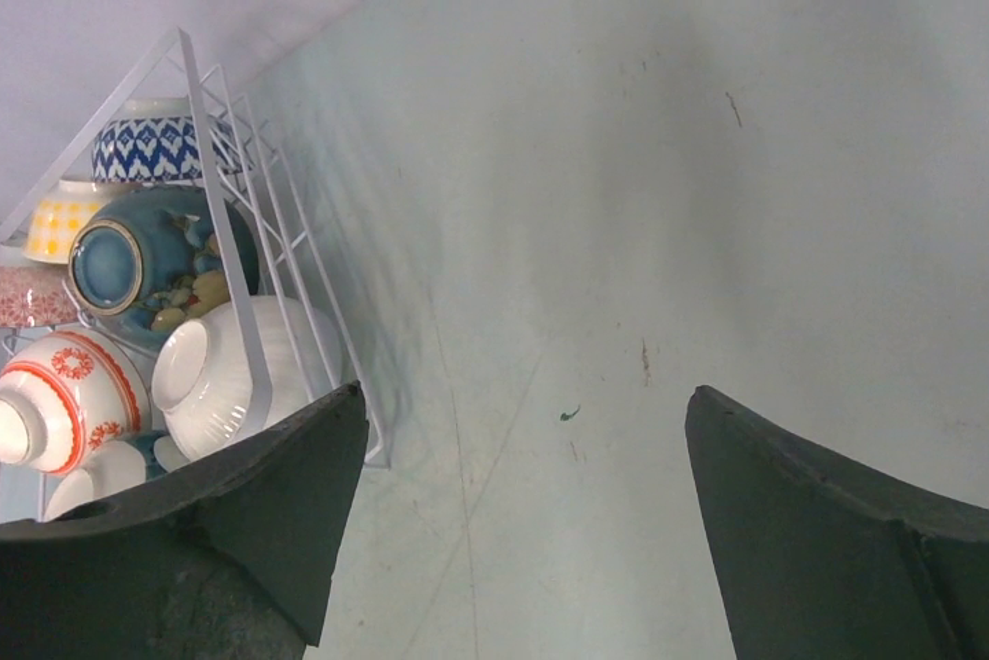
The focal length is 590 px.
How far off is the white bowl located at column 66, row 402 from the hand's fingertips?
(A) 39.1cm
(B) 23.2cm
=> A
